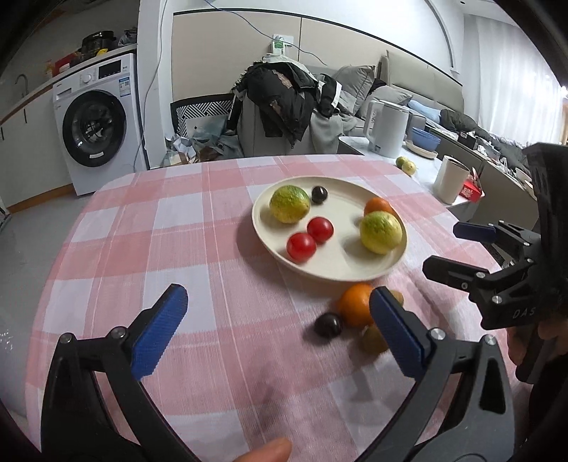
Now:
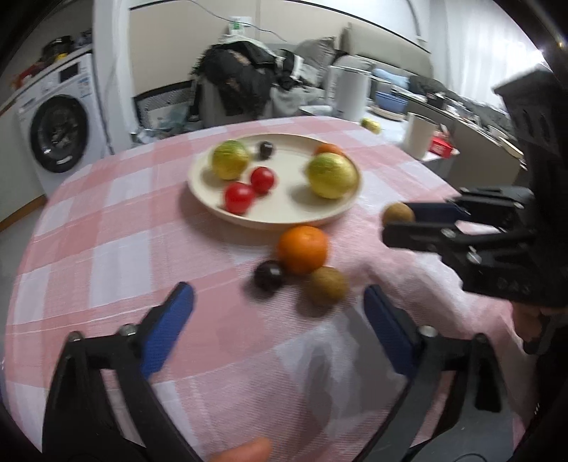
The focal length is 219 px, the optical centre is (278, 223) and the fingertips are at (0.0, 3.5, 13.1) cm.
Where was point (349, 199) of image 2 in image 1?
[394, 256]
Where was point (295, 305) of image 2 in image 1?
[349, 351]
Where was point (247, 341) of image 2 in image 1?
[305, 378]
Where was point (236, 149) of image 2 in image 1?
[298, 196]
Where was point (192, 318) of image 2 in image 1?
[257, 356]
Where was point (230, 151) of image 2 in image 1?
[293, 199]
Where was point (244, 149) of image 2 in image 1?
[305, 197]
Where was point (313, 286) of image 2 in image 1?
[367, 338]
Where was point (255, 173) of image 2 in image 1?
[313, 221]
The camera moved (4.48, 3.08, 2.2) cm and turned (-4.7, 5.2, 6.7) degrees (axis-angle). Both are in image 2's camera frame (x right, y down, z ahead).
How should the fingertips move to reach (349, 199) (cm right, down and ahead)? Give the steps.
Match in image 1: (394, 256)
Lens distortion: too large to triangulate
Depth by eye ~ 22.4 cm
Right of the camera ~ 7.5 cm
Down from the camera ~ -2.5 cm
Offset = (right, down, depth) - fingertips = (7.5, -2.5, 22.4) - (0.0, 3.5, 13.1) = (7.5, -6.0, 9.3) cm
Between the fingers? no
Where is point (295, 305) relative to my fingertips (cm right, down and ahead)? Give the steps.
Match in image 1: (349, 351)
Lens distortion: too large to triangulate
Depth by eye ~ 15.9 cm
Right of the camera ~ 1.3 cm
Down from the camera ~ 6.3 cm
Offset = (right, down, depth) - fingertips = (1.3, 6.3, 15.9) - (0.0, 3.5, 13.1) = (1.3, 2.8, 2.8) cm
Between the fingers? no
